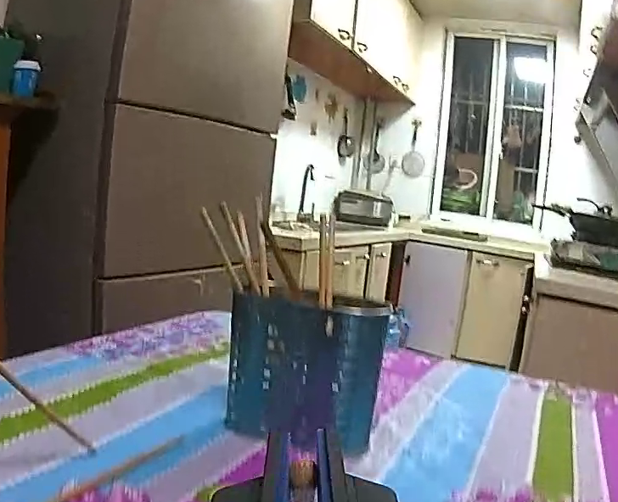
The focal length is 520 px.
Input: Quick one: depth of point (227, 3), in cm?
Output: About 112.9 centimetres.
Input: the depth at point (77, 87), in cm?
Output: Roughly 99.8 centimetres.
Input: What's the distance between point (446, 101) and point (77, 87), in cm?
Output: Just about 298.3 centimetres.
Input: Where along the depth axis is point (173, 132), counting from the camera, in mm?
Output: 1065 millimetres from the camera.
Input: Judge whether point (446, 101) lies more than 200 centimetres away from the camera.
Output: Yep.
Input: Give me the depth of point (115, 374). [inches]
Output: Approximately 23.0 inches.
